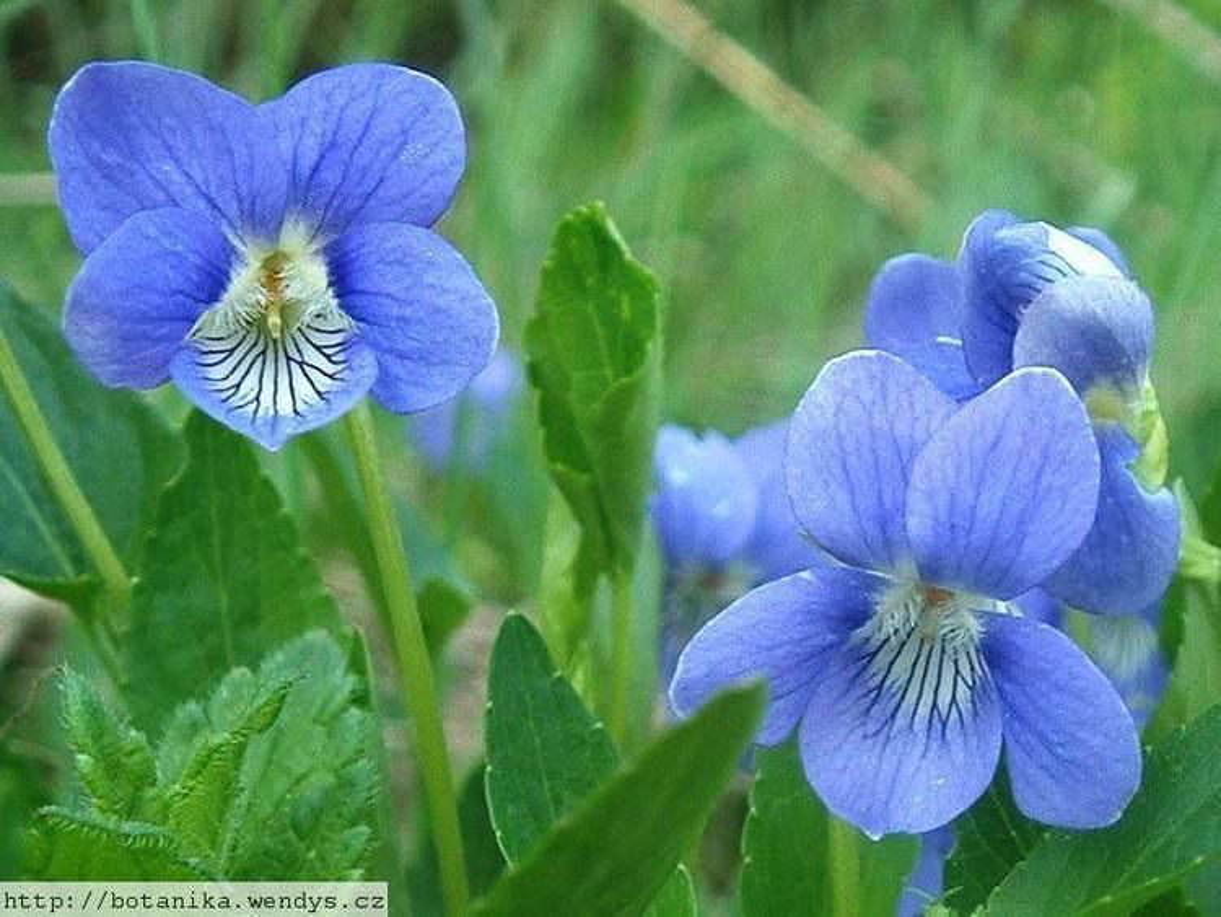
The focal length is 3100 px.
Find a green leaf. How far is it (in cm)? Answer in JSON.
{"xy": [598, 383], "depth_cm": 16.2}
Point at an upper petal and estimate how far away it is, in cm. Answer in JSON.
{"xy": [160, 152], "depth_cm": 14.1}
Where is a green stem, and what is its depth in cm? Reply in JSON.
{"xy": [621, 653], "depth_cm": 16.9}
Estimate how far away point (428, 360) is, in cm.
14.2
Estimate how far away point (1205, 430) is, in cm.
21.5
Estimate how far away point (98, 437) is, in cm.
17.2
